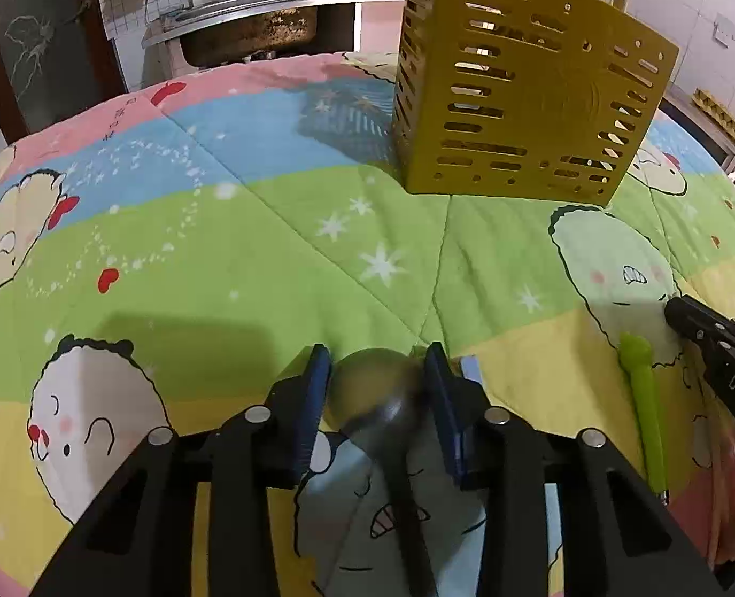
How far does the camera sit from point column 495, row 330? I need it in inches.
That's 5.1 in.
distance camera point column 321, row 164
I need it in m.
I'd estimate 0.177 m.
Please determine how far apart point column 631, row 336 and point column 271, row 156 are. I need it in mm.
Estimated: 220 mm.
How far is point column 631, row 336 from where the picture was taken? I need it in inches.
4.8 in, roughly.
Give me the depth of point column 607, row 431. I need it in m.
Roughly 0.104 m.
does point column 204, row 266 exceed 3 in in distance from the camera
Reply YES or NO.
YES.
